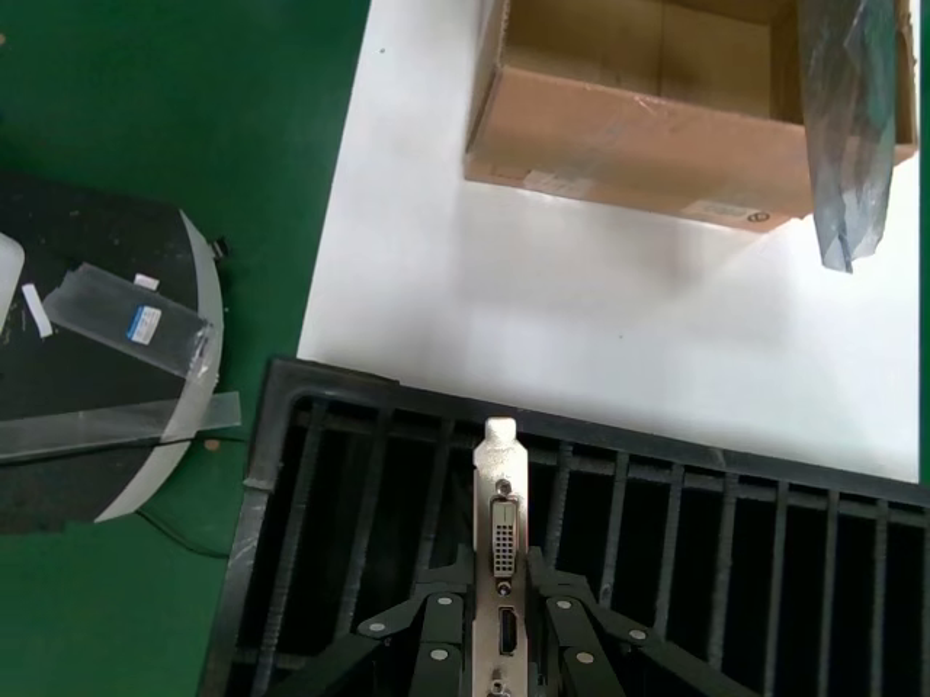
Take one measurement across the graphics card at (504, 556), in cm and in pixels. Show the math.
Real span ≈ 1.3 cm
Opposite edges: (475, 556), (525, 557)
Span in pixels = √((525 - 475)² + (557 - 556)²) = 50 px
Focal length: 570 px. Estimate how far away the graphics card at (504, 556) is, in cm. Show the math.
Depth = focal length × real span / span in pixels = 570 × 1.3 / 50 = 14.8 cm
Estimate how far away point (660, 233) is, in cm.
54.6
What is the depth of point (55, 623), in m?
1.018
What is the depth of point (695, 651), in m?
0.375
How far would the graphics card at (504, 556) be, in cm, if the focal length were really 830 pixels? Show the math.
Depth = focal length × real span / span in pixels = 830 × 1.3 / 50 = 21.6 cm
